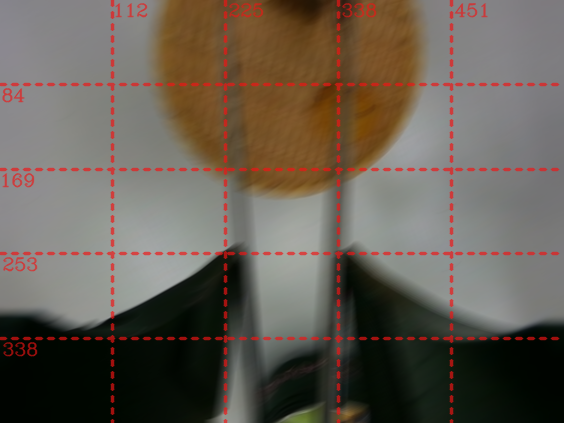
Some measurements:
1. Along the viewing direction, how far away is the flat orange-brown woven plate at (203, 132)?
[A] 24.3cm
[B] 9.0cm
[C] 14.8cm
A
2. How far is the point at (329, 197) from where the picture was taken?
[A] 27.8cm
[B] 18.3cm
A
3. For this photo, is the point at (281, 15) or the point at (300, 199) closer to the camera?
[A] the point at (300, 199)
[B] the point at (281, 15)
B
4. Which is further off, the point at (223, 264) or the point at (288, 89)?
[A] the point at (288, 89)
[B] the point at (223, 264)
A
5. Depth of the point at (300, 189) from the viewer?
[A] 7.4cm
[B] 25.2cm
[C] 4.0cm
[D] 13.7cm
B
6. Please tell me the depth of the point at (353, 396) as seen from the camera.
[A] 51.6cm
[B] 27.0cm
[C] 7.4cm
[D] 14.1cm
B
